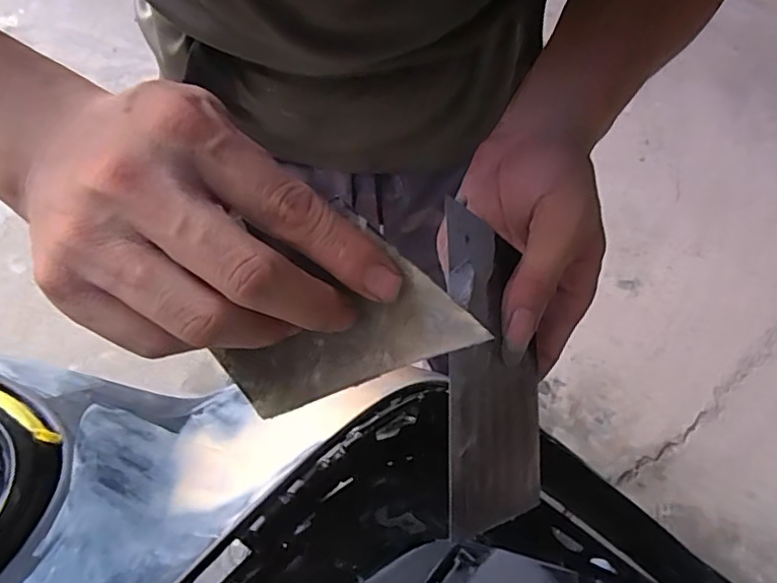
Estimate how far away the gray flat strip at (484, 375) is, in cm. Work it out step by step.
Edge pixels: (463, 204), (468, 539)
True size ≈ 15.6 cm
Size in the image = √((468 − 463)² + (539 − 204)²) = 335 px
Focal length ≈ 570 px
Depth = focal length × true size / size in the image = 570 × 15.6 / 335 = 26.5 cm
